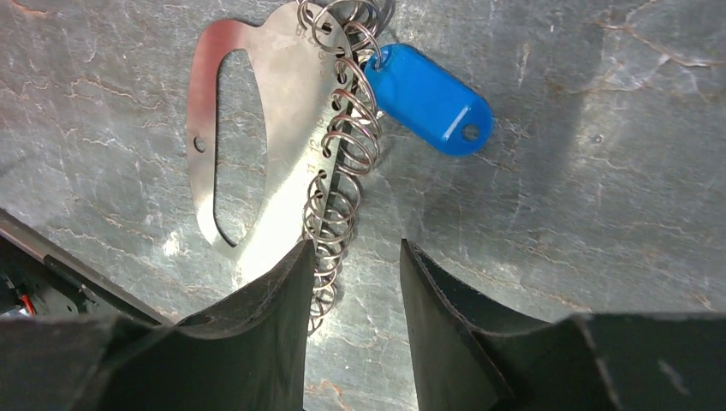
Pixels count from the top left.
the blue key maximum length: 4.8cm.
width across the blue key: 2.2cm.
